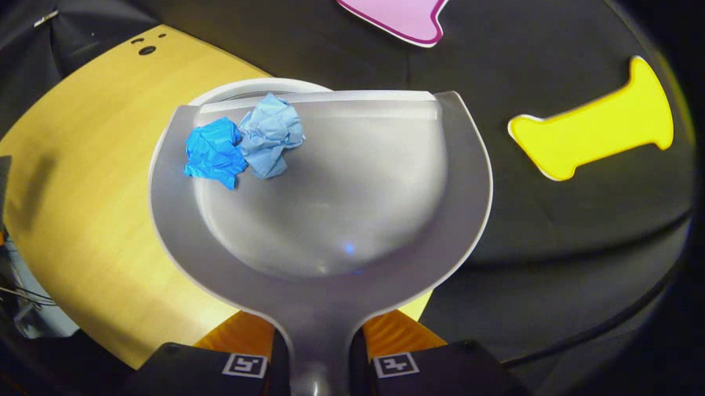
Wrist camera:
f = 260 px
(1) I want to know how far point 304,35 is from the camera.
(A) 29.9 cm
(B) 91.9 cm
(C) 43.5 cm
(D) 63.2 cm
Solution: A
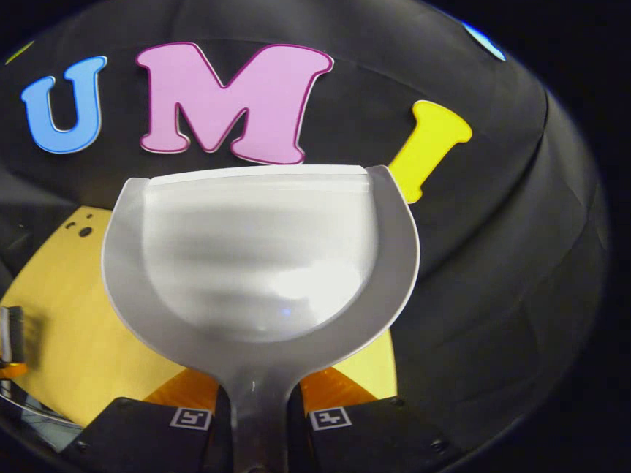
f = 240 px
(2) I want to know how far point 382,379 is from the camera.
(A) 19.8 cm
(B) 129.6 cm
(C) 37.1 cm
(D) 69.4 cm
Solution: C
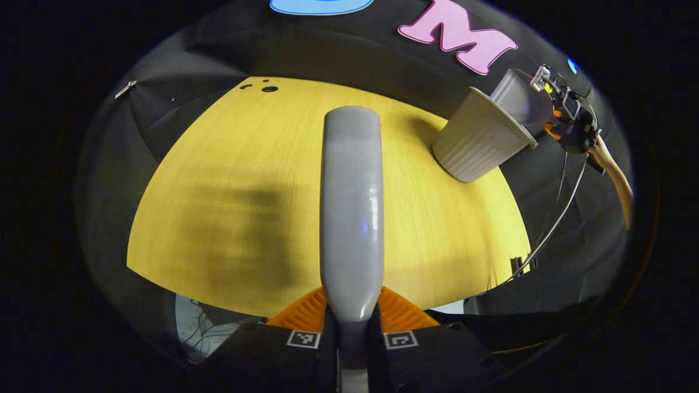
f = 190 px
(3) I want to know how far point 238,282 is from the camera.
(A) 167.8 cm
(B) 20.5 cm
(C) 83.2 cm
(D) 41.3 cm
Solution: B
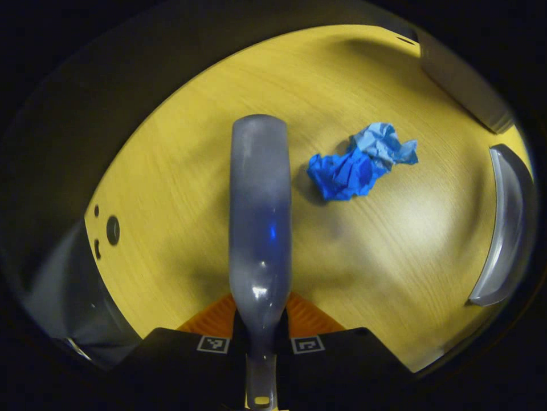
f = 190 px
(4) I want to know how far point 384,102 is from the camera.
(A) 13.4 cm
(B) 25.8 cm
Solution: A
